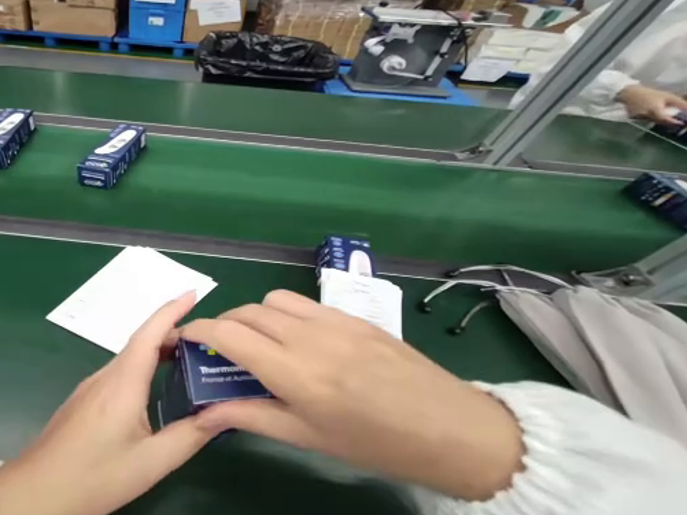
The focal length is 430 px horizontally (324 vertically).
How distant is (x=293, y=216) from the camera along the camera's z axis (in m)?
0.673

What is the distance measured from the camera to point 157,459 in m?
0.220

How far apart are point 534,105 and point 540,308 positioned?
1.568 ft

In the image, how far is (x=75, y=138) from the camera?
0.593 meters

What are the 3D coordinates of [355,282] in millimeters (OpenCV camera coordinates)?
(10, 32, 477)

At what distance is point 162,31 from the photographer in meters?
2.695

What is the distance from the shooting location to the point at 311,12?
2.990 metres

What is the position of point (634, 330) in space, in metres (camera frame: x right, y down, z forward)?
(0.245, 0.079, 0.553)

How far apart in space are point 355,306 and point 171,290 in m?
0.181

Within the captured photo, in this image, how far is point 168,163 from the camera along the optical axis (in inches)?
23.81

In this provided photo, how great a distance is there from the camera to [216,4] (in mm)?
2738

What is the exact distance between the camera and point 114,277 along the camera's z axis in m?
0.429

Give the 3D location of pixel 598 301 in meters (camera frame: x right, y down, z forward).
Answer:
(0.224, 0.047, 0.558)

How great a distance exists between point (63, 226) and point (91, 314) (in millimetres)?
160

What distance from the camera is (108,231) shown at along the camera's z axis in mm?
470
